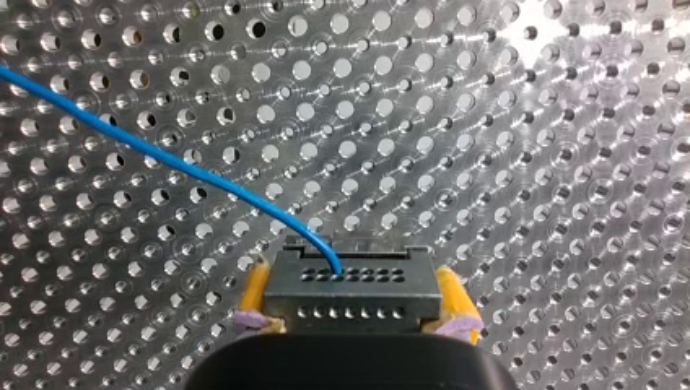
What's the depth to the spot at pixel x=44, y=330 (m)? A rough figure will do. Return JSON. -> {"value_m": 0.28}
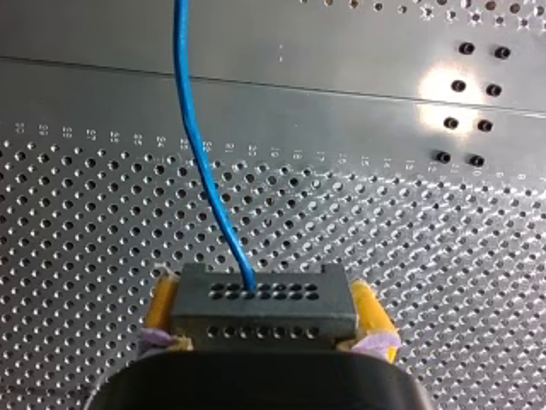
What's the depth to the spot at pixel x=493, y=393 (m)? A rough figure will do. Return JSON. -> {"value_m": 0.53}
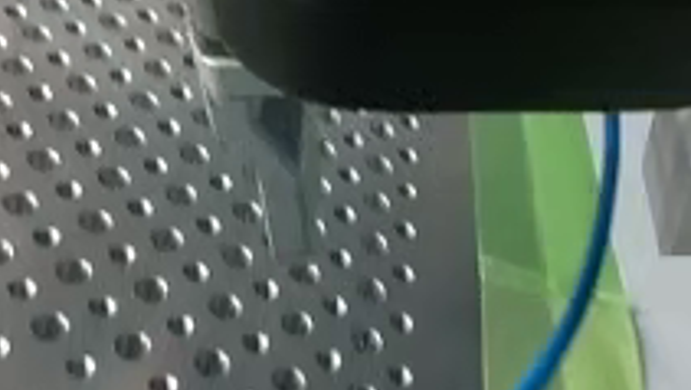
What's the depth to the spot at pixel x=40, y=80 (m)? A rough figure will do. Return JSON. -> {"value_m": 0.32}
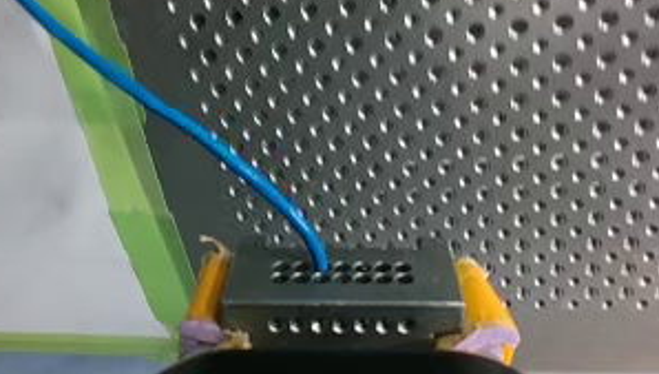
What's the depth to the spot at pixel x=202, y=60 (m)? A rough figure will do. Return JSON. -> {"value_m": 0.36}
